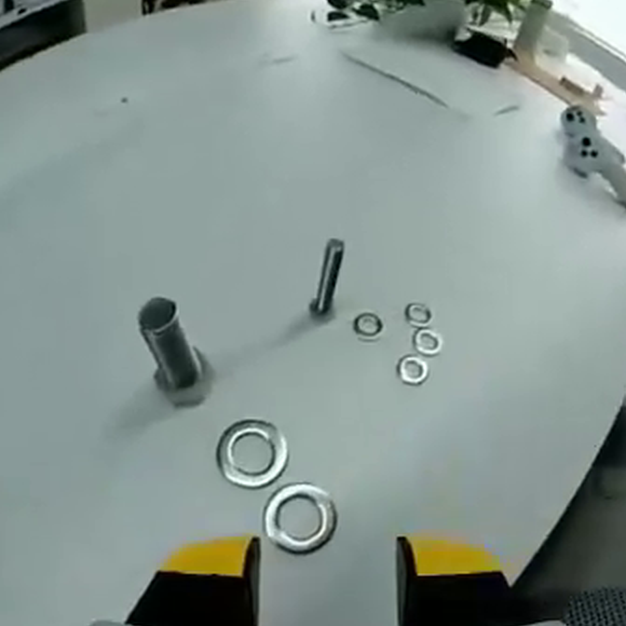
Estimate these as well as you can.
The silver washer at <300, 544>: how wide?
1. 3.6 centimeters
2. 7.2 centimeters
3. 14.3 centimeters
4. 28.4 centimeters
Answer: 1
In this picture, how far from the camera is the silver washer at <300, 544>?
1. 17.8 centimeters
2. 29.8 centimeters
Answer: 1
